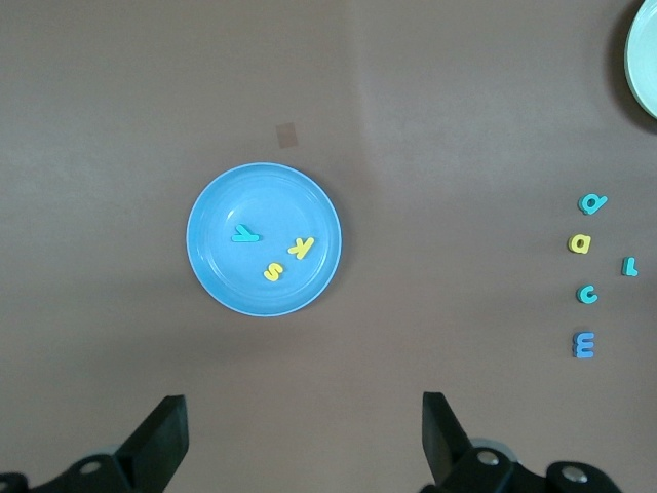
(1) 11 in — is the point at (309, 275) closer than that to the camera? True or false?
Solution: false
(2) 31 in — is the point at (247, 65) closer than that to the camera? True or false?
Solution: true
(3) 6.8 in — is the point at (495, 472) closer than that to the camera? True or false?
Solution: true
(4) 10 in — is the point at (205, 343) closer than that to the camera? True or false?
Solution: false
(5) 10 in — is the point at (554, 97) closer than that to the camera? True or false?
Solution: false
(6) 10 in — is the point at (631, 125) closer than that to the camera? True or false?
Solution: false
